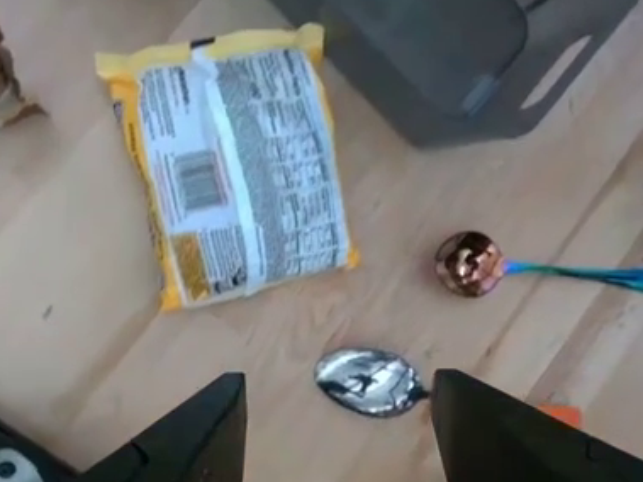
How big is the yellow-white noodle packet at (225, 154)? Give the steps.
True span ≈ 13.9 cm
Endpoints: (207, 39), (248, 295)
Span in pixels = √((248 - 207)² + (295 - 39)²) = 259 px
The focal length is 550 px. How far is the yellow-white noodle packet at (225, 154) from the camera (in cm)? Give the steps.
Distance from the camera = focal length × true span / span in pixels = 550 × 13.9 / 259 = 29.5 cm
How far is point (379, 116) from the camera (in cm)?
34.2
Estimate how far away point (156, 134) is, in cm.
28.1
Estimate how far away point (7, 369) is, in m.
0.297
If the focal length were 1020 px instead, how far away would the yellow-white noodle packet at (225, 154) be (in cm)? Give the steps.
Distance from the camera = focal length × true span / span in pixels = 1020 × 13.9 / 259 = 54.7 cm
